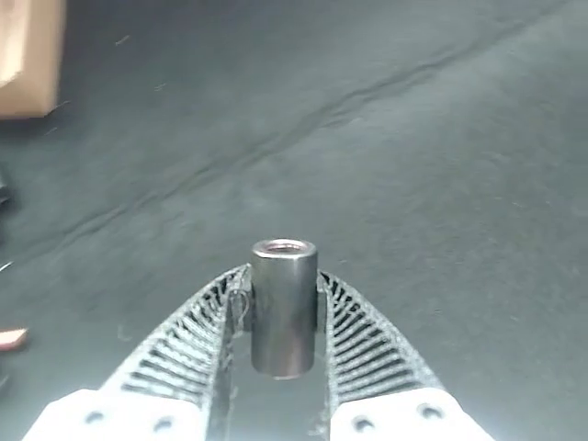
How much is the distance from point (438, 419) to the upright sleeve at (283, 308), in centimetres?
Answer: 5.2 centimetres
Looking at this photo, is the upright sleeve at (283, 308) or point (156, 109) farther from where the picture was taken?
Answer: Point (156, 109)
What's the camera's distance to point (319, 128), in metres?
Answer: 0.290 metres
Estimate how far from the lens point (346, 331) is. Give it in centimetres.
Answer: 10.3 centimetres
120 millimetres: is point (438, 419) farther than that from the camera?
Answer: No
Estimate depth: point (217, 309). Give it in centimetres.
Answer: 10.9 centimetres
